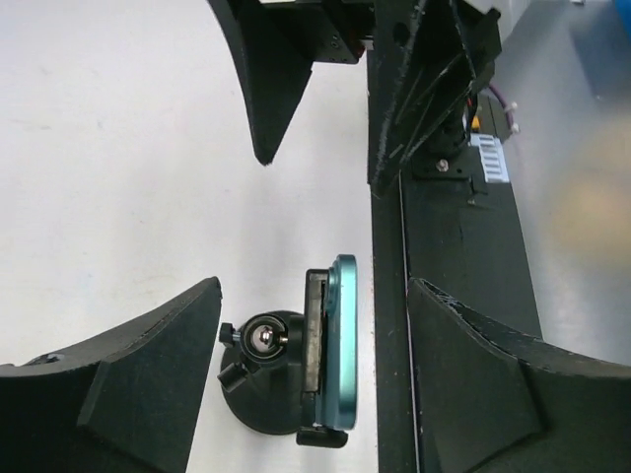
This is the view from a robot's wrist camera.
<question>How long would a straight line from the surface at (335, 208) to the surface at (73, 260) be, in inches? Reply in plain English.</question>
<answer>11.4 in or so.</answer>
<question>Tell me the distance from the camera to the surface at (77, 231). Use inches. Reply in plain English.</question>
<answer>It's 16.7 in away.</answer>
<question>For this image, determine the depth of the surface at (190, 318). Use inches. Reply in plain English.</question>
<answer>Approximately 4.5 in.</answer>
<question>What's the depth of the surface at (227, 134) in this frame, in inches? Reply in plain English.</question>
<answer>Maybe 19.1 in.</answer>
